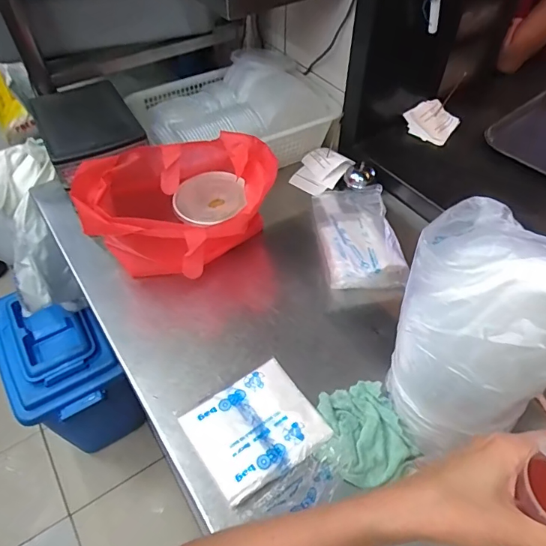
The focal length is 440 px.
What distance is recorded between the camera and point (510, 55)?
3.536ft

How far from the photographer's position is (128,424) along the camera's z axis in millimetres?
1395

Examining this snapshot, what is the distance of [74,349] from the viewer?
107.5 centimetres

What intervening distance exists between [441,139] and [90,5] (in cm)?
77.5

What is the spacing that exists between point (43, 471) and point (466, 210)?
1.426 m

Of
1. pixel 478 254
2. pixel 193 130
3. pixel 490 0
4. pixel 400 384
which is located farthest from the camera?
pixel 490 0

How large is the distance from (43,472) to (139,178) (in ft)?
3.562

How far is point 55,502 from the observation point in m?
1.280

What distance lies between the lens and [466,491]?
0.268 metres

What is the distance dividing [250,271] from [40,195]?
475 mm

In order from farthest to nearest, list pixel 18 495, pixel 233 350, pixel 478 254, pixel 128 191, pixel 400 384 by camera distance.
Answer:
pixel 18 495 → pixel 128 191 → pixel 233 350 → pixel 400 384 → pixel 478 254

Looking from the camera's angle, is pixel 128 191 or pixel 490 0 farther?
pixel 490 0

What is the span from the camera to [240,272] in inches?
30.63

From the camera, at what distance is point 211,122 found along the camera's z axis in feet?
2.770

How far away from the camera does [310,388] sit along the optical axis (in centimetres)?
61.0

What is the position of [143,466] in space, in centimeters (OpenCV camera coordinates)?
(-41.0, 61.1, 137.7)

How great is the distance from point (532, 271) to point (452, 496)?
0.202 m

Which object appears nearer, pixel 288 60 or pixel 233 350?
pixel 233 350

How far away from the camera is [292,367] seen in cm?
63.2

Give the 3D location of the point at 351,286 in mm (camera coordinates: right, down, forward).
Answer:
(127, 22, 705)

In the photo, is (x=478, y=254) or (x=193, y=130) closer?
(x=478, y=254)

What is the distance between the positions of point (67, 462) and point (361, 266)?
46.00 inches

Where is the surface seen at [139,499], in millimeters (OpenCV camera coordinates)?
(-407, 690, 1324)
